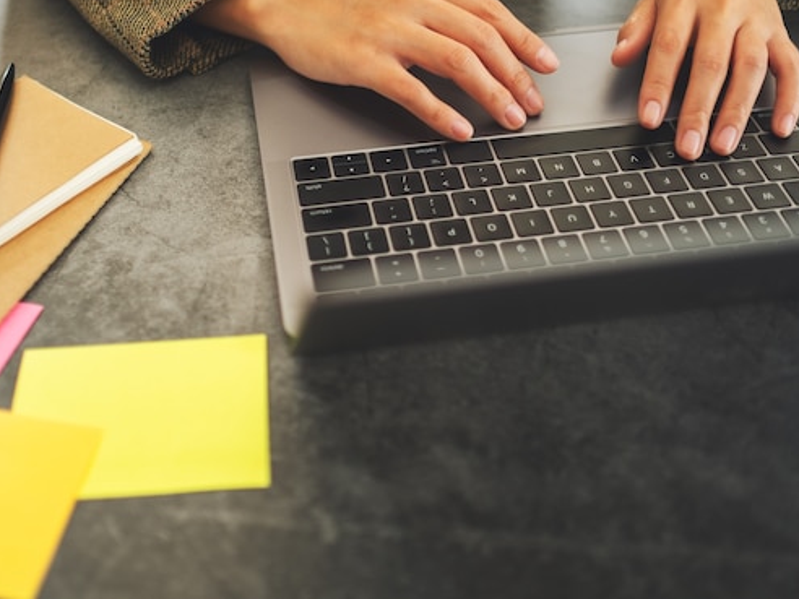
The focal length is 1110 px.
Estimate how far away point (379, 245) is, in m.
0.45
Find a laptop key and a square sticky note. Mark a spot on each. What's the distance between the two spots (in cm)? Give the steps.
Laptop key: at (340, 190), depth: about 47.2 cm
Square sticky note: at (158, 411), depth: about 40.6 cm
Offset across the image: about 10.8 cm
Depth offset = 47.2 - 40.6 = 6.6 cm
Total distance = sqrt(offset across the image^2 + depth offset^2) = sqrt(10.8^2 + 6.6^2) = 12.7 cm
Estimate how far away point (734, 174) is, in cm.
48.2
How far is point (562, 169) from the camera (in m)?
0.48
